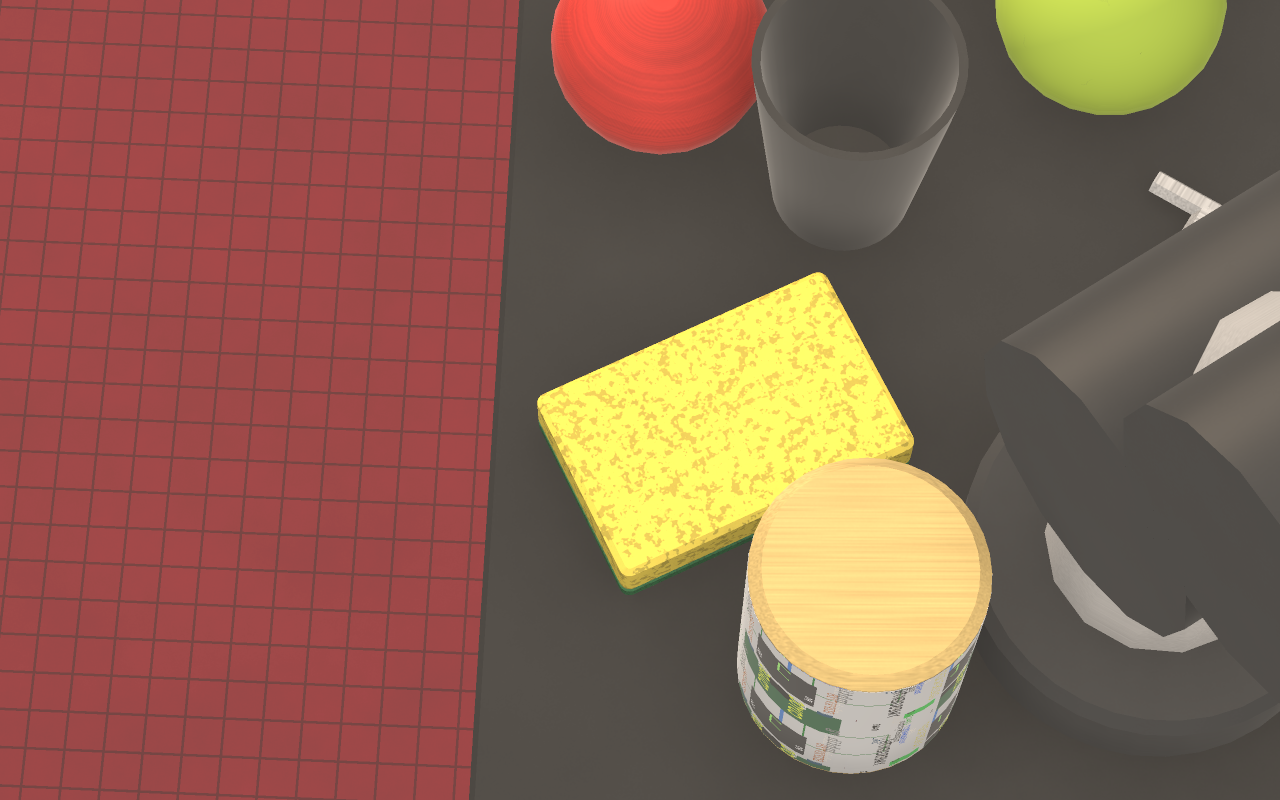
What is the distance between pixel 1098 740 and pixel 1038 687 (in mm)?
31

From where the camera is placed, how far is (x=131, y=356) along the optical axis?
1.799 meters

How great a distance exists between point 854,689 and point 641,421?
0.154 meters

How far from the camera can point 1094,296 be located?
3.015 feet

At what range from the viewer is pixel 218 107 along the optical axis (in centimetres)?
185.2

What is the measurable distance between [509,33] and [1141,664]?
0.900 m

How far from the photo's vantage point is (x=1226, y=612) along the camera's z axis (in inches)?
34.38

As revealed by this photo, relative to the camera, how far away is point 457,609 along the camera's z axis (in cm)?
174.9

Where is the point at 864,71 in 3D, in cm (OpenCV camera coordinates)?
(7.7, -11.2, 111.8)

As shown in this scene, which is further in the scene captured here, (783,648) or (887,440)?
(887,440)

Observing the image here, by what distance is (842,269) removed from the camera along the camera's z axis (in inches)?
44.74

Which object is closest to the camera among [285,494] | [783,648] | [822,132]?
[783,648]

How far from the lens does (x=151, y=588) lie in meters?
1.753

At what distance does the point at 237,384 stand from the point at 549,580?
72.6cm

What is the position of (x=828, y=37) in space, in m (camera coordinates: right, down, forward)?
(0.063, -0.122, 1.099)

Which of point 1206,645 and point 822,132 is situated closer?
point 1206,645

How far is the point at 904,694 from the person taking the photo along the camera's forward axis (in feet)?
3.224
